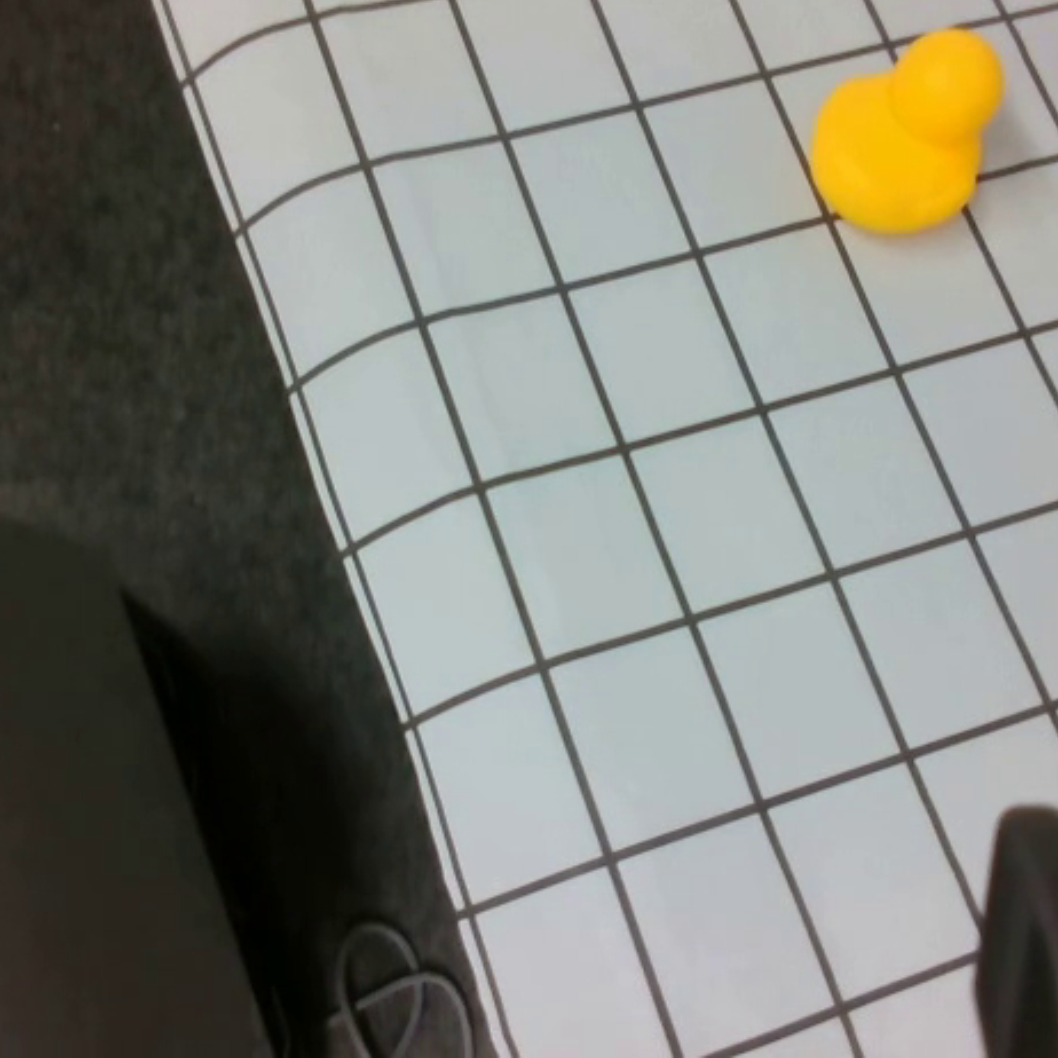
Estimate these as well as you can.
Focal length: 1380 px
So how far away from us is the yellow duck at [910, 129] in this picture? The distance from the camera to the yellow duck at [910, 129] is 37.6 cm.
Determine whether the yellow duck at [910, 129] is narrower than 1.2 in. No
